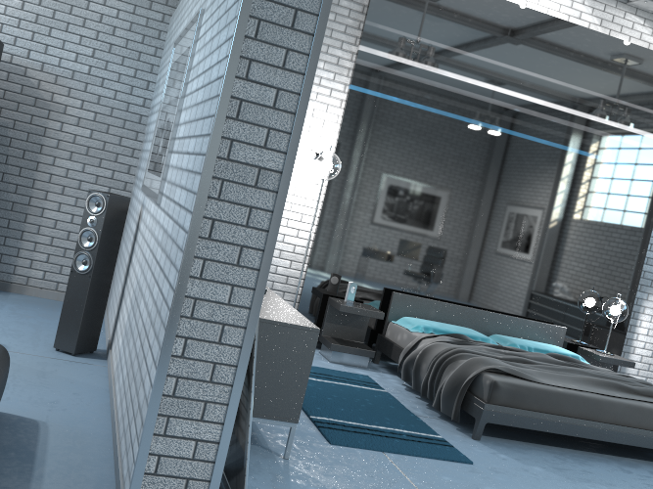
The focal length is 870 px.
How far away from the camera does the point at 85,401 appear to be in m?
4.63

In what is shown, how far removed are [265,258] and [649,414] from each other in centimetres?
403

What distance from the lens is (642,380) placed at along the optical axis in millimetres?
6892

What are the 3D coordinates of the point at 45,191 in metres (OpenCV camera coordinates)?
(-2.29, -0.44, 7.23)

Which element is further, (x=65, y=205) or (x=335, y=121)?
(x=335, y=121)

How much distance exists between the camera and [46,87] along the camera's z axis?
7145 mm

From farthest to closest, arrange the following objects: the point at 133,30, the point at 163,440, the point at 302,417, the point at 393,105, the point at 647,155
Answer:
the point at 647,155
the point at 393,105
the point at 133,30
the point at 302,417
the point at 163,440

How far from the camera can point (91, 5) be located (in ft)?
23.5

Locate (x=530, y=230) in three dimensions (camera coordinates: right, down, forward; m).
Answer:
(1.95, -0.14, 8.22)

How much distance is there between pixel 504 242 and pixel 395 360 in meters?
1.73

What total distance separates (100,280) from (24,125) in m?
2.17

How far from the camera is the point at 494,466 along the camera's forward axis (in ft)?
16.9

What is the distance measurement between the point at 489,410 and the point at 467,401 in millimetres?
252

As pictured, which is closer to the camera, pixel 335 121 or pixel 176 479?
pixel 176 479

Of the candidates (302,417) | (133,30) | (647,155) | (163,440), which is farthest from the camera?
(647,155)

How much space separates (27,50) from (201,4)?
296 centimetres

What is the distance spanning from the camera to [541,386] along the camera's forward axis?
19.2 feet

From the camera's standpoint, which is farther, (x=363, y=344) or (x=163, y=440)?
(x=363, y=344)

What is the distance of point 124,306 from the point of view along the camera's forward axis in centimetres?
531

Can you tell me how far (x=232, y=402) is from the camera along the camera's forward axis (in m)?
3.17

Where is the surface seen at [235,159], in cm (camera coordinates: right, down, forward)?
(-32, -30, 308)

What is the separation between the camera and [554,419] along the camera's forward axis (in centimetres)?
580

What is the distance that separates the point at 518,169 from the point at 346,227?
177 centimetres
